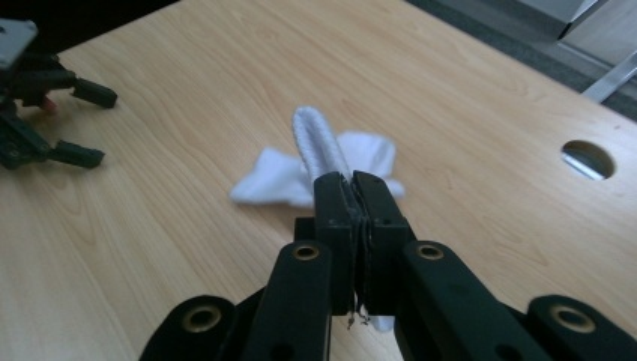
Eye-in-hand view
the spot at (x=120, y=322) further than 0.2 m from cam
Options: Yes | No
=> Yes
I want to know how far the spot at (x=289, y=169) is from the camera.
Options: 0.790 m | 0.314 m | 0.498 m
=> 0.314 m
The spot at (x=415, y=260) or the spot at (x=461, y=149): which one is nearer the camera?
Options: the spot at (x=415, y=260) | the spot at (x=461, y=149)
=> the spot at (x=415, y=260)
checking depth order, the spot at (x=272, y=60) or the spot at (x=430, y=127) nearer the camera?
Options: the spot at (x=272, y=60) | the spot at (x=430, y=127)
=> the spot at (x=430, y=127)
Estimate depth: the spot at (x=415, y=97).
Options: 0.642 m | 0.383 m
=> 0.383 m
